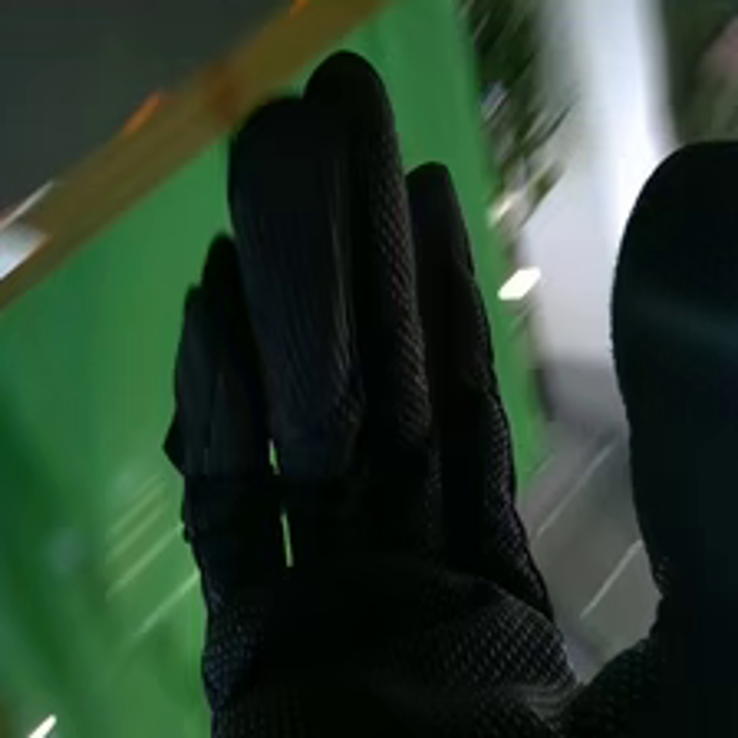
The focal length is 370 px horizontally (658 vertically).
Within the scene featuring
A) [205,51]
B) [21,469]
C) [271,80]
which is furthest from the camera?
[21,469]

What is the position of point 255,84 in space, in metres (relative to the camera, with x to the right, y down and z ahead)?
(-0.120, -0.163, 0.381)

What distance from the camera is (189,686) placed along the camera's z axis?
121.0cm

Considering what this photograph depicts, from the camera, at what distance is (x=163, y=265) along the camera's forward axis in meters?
1.151

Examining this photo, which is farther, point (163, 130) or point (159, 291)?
point (159, 291)

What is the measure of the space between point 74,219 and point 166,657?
109.7 cm

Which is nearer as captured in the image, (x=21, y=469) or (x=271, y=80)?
(x=271, y=80)

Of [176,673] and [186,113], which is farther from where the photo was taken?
[176,673]

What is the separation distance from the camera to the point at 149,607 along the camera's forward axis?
1.159 meters

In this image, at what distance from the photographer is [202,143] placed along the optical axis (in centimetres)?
40.5

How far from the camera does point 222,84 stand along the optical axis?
13.34 inches

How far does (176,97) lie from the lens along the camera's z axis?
305mm

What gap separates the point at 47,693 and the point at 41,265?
109.7 cm

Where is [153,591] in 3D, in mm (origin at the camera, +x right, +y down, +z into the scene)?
(-690, 399, 1162)

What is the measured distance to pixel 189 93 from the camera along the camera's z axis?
0.315 meters

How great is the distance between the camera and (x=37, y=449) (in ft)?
3.478

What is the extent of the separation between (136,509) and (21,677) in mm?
373

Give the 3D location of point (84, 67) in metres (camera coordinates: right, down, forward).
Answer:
(-0.174, -0.101, 0.222)

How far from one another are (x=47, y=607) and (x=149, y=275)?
0.611 metres

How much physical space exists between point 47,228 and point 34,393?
1.003m

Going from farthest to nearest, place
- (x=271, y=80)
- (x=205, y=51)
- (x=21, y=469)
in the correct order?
(x=21, y=469) > (x=271, y=80) > (x=205, y=51)

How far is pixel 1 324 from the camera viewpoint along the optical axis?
1.038 m

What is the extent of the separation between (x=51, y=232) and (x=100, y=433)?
37.46 inches
